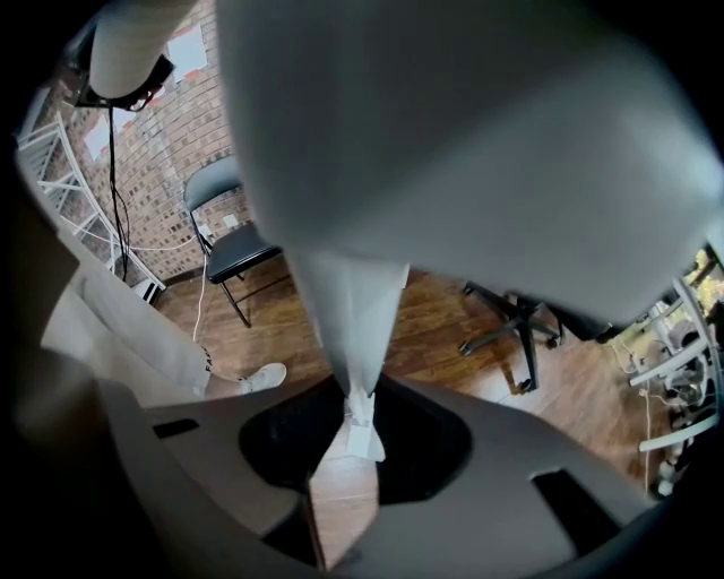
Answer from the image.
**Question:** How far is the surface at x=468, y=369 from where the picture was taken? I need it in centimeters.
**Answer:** Looks like 66.2 cm.

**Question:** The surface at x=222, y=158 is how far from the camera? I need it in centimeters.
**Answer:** Approximately 61.8 cm.

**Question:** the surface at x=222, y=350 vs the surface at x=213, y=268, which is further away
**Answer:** It's the surface at x=222, y=350.

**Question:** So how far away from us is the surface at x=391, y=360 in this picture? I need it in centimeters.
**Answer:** It's 73.2 cm away.

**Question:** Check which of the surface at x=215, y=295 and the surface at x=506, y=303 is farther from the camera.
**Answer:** I'd go with the surface at x=215, y=295.

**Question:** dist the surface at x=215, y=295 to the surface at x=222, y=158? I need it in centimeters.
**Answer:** It comes to 94.7 cm.

